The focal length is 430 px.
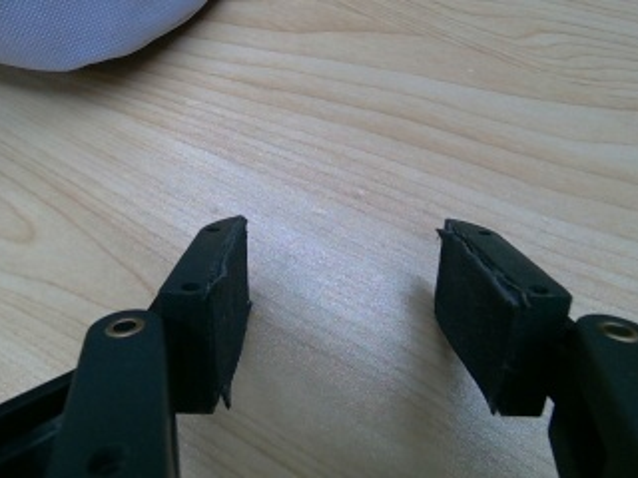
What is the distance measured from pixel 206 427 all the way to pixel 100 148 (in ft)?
0.294

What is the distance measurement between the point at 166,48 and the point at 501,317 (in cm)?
14.5

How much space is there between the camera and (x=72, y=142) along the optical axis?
132mm

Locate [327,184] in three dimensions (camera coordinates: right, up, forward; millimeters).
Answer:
(3, 16, 126)

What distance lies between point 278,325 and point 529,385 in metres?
0.056

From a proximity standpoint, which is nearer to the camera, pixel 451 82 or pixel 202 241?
pixel 202 241

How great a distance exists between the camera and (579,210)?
12.4cm

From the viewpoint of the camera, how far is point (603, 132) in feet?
0.458

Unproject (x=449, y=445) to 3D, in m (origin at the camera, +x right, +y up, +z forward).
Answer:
(0.028, -0.044, 0.093)

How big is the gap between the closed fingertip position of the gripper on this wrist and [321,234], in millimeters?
11

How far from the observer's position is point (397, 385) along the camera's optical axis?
0.324 feet

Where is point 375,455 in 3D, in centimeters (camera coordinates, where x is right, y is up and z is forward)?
(1.2, -4.6, 9.1)

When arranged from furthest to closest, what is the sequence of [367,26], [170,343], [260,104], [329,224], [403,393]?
[367,26]
[260,104]
[329,224]
[403,393]
[170,343]

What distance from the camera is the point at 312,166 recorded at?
130mm

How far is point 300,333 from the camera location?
0.104m

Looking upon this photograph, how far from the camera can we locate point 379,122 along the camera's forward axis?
13.9cm

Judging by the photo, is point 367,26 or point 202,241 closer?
point 202,241

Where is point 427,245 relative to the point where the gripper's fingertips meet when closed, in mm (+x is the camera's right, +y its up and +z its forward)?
(23, 5, 5)

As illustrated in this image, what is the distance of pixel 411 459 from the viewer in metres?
0.091

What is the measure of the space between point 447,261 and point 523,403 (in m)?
0.029

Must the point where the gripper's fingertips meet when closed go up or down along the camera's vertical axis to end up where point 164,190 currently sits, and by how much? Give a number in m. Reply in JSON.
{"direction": "up", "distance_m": 0.021}

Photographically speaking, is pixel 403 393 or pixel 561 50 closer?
pixel 403 393

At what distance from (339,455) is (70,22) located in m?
0.139

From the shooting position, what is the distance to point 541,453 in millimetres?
92

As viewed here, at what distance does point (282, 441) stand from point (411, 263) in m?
0.054

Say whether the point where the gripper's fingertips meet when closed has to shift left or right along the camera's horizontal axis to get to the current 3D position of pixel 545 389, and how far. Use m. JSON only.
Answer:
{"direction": "right", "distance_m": 0.031}

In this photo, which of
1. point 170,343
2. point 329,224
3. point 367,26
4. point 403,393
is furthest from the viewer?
point 367,26
